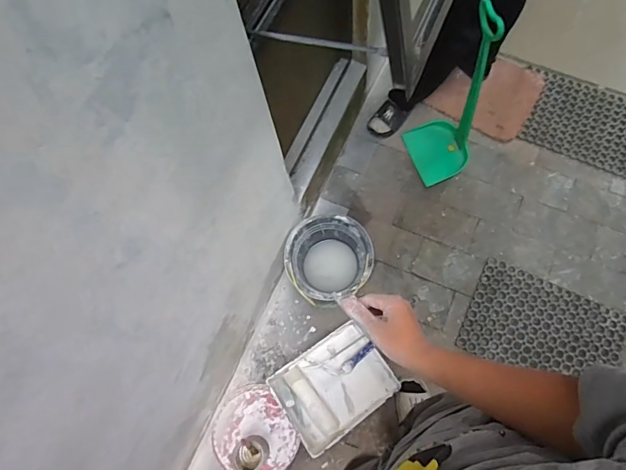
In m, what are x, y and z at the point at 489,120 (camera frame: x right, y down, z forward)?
(0.712, -0.457, 1.636)

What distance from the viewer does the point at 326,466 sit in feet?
4.412

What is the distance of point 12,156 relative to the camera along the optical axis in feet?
1.414

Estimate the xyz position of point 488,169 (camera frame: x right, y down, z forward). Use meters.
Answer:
(0.704, -0.261, 1.632)

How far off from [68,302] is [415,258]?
3.850ft

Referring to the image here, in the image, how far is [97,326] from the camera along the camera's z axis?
0.662 m

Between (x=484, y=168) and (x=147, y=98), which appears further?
(x=484, y=168)

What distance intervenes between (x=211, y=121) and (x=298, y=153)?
0.709m

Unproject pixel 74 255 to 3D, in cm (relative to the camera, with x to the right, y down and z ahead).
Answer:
(-28.6, 2.5, 55.6)

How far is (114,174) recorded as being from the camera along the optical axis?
0.571 m

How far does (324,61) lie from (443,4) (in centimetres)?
71.3

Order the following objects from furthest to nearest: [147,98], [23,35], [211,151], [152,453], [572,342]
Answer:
[572,342] → [152,453] → [211,151] → [147,98] → [23,35]

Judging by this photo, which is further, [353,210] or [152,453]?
[353,210]

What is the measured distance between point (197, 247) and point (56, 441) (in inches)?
14.68

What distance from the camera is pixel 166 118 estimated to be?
62.3 centimetres

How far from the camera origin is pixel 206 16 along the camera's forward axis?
613mm

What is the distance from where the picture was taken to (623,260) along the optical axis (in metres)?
1.456

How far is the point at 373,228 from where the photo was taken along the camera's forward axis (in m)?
1.568

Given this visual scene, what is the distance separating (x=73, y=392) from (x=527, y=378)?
0.627m

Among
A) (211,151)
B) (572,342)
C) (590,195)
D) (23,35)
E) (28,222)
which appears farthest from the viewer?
(590,195)

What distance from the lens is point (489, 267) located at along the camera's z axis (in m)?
1.488

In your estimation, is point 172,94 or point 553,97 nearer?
point 172,94

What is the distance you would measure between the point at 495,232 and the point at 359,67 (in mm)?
792
